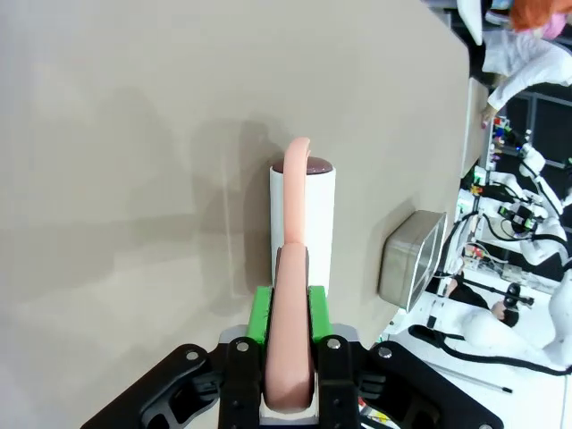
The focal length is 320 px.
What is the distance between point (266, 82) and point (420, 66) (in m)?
0.352

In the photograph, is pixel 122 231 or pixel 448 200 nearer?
pixel 122 231

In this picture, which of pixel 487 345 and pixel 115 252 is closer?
pixel 115 252

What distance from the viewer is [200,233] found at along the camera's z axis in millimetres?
193

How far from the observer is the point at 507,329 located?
2.510 ft

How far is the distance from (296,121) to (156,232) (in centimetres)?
13.3

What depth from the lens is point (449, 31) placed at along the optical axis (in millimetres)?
558

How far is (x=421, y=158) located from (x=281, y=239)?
40.3 cm

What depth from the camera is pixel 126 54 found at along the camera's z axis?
0.128 meters

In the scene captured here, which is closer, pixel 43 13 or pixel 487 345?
pixel 43 13

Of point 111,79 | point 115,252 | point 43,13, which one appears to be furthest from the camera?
point 115,252

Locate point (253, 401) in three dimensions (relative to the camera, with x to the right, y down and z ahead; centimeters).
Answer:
(-0.9, 5.1, 8.1)

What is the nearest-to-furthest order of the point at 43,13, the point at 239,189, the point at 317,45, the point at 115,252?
the point at 43,13
the point at 115,252
the point at 239,189
the point at 317,45

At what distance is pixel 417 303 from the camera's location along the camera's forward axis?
94.8 centimetres

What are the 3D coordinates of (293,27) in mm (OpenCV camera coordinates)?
(6, -141, 210)

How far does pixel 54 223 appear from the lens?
0.122 meters

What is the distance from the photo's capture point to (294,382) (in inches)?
3.82

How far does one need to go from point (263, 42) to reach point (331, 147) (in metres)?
0.120

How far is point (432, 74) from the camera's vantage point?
1.611 ft

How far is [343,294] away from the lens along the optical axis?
38.3 cm

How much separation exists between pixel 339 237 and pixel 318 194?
15.0cm

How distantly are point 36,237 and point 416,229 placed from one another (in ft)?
1.541

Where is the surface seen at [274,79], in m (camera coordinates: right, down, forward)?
(-0.007, -0.097, 0.210)
